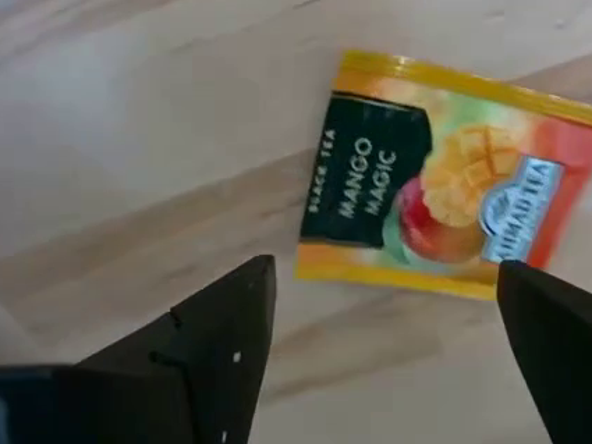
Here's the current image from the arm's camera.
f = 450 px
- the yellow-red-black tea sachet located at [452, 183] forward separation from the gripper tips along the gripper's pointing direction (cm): 2.4
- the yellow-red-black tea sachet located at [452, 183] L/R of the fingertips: right
